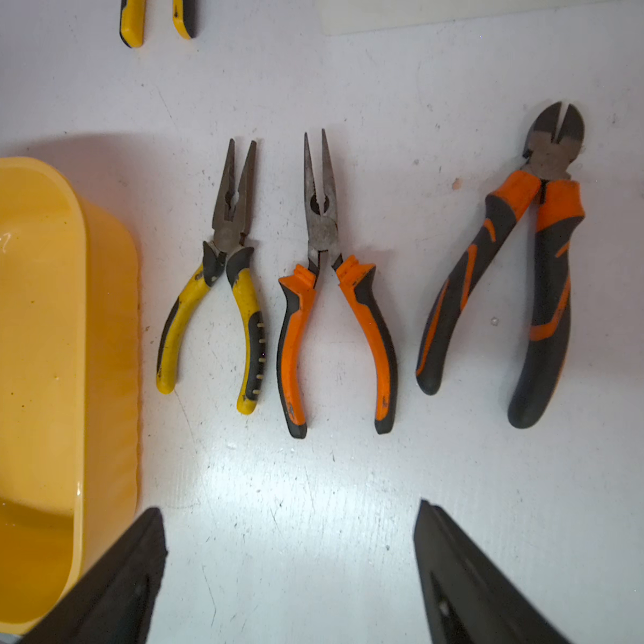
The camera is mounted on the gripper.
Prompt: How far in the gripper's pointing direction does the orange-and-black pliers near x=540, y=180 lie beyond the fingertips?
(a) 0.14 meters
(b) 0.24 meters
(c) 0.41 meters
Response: (a) 0.14 meters

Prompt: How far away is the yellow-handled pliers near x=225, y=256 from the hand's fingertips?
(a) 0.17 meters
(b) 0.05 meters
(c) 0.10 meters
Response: (a) 0.17 meters

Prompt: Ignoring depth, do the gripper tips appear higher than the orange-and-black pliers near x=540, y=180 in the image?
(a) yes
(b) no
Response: (b) no

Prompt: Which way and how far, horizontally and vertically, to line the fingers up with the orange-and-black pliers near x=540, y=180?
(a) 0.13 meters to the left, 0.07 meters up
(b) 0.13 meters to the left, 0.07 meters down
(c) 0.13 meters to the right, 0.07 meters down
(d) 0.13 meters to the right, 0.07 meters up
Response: (d) 0.13 meters to the right, 0.07 meters up

